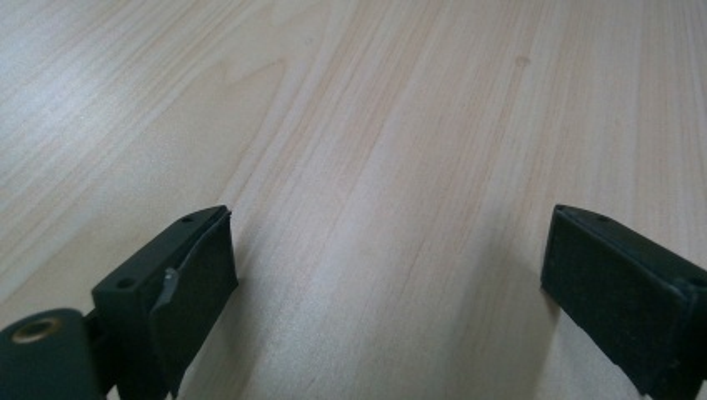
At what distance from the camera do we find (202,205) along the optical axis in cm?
11.2

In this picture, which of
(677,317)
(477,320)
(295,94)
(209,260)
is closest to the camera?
(677,317)

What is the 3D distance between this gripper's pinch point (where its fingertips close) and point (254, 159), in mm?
48

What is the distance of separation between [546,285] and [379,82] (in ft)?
0.29

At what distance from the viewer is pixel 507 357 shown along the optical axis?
0.301 feet

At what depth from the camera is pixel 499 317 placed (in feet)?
0.32

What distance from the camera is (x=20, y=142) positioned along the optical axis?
12.4 cm

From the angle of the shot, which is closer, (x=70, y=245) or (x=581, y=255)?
(x=581, y=255)

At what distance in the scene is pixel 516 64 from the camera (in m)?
0.14

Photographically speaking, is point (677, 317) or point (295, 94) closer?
point (677, 317)

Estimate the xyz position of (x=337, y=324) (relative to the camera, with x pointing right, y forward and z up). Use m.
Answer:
(-0.004, 0.096, -0.033)

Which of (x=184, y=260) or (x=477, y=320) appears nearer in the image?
(x=184, y=260)

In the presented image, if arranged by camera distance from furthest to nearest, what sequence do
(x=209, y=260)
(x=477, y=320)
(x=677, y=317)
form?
(x=477, y=320)
(x=209, y=260)
(x=677, y=317)

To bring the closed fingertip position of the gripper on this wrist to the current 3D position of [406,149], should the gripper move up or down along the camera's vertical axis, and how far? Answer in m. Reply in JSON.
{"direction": "up", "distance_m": 0.025}

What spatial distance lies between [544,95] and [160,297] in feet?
0.45

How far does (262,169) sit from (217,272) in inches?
1.82

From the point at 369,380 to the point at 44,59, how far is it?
0.17 m

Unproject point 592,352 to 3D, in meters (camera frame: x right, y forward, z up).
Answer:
(0.061, 0.092, -0.039)

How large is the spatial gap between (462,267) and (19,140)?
0.15m

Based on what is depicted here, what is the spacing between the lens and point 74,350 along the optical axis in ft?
0.17

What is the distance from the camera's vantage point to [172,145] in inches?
4.83

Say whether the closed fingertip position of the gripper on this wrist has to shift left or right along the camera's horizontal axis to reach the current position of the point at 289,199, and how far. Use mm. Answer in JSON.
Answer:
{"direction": "left", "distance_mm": 30}

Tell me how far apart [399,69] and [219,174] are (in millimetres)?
77

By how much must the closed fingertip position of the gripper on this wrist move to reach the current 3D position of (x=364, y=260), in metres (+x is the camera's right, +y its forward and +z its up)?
(-0.007, -0.010, -0.010)

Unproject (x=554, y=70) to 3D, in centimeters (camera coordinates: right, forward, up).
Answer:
(7.8, 13.9, 5.0)

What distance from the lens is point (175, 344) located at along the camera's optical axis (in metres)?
0.06

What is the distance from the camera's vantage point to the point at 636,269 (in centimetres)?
6.3
